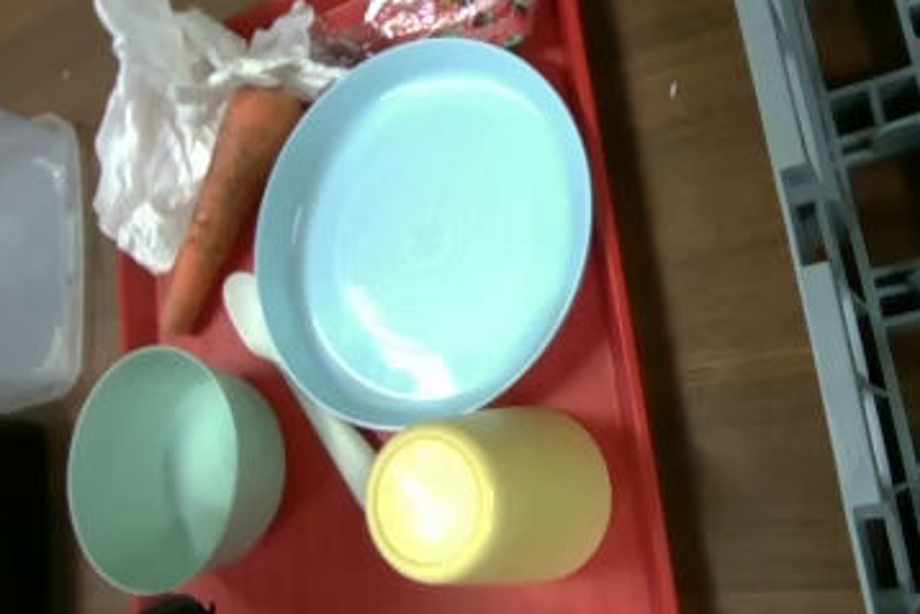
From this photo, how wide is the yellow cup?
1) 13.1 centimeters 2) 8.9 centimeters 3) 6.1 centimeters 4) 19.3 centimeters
3
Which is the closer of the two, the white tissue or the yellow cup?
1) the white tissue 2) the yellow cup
2
